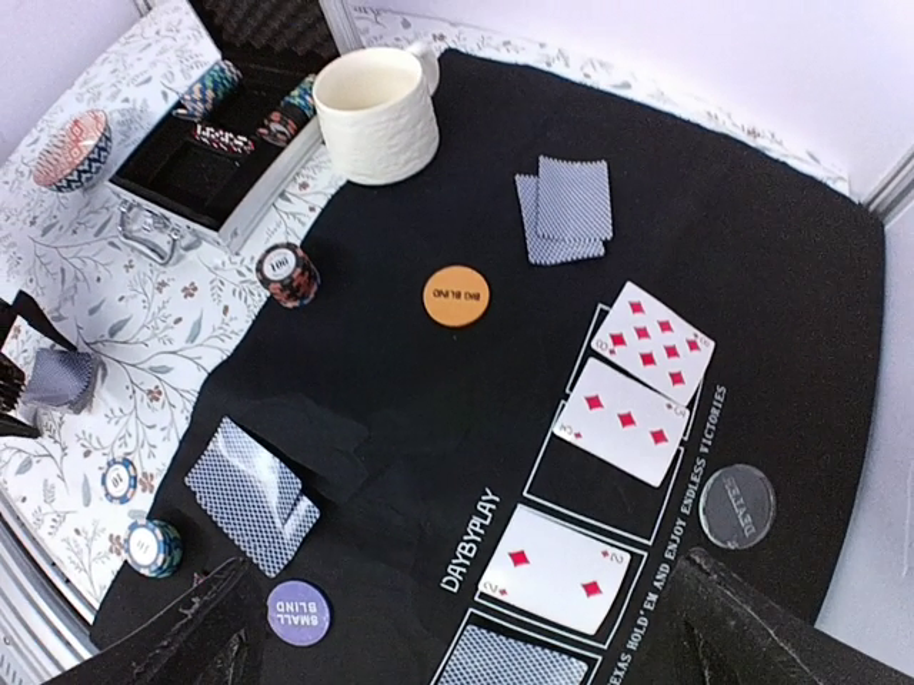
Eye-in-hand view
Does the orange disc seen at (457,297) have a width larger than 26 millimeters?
Yes.
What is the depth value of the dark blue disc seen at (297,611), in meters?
0.281
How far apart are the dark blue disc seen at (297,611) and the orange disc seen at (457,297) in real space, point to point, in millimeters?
252
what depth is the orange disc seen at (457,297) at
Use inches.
14.2
